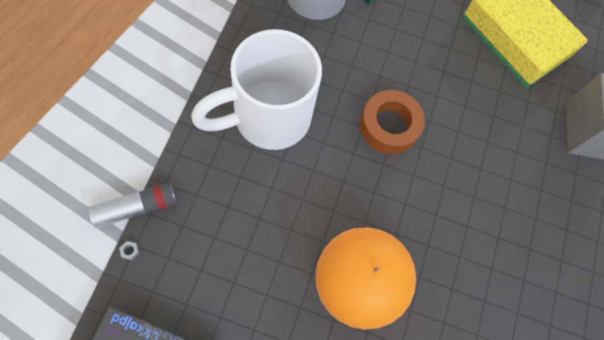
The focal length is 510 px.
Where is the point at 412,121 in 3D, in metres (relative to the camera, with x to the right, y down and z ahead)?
(0.096, -0.042, 0.448)

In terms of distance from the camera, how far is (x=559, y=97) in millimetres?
492

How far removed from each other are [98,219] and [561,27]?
441 millimetres

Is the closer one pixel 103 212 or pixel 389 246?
pixel 389 246

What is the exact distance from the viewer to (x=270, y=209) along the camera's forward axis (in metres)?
0.430

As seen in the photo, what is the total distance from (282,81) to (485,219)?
215 mm

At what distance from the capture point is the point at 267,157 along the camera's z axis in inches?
17.55

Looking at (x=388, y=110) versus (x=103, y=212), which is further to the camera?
(x=388, y=110)

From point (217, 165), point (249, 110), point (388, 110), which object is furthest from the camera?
point (388, 110)

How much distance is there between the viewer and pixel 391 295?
0.351m

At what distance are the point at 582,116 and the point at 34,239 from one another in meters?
0.475

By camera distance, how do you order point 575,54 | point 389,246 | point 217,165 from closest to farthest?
point 389,246, point 217,165, point 575,54

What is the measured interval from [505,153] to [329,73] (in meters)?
0.176

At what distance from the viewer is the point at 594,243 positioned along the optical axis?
44.4 cm

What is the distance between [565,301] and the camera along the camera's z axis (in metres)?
0.425

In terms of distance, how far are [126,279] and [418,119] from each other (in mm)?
276

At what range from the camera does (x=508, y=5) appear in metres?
0.483

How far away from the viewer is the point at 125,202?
1.324 ft

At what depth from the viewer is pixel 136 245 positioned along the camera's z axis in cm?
40.5

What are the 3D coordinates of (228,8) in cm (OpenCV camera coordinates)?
(-7.1, -15.6, 49.6)

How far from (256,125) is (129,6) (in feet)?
3.753

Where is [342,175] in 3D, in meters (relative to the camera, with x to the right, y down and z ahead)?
(0.035, 0.005, 0.446)
